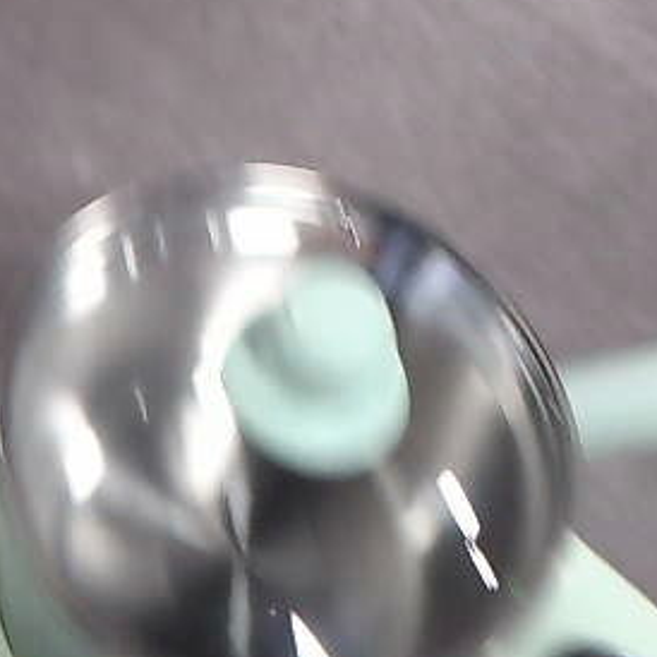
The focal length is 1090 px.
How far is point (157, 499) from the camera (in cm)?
26.7
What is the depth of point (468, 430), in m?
0.301
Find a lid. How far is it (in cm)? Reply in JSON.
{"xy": [300, 430], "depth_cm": 26.8}
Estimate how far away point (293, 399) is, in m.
0.267
